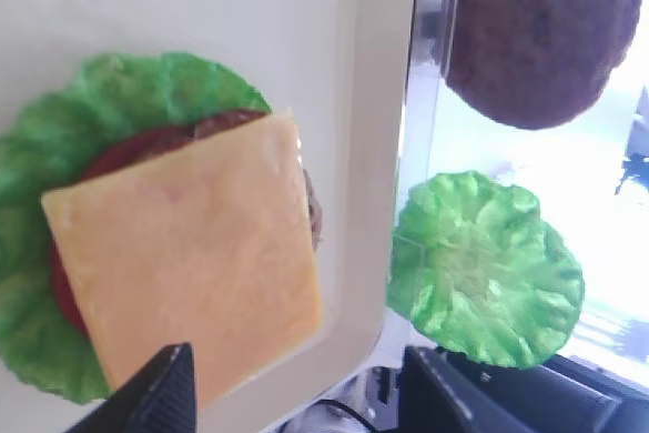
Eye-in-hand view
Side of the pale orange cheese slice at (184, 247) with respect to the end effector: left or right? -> Left.
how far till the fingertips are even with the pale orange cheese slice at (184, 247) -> About 4.5 centimeters.
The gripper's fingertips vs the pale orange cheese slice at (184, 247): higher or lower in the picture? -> Lower.
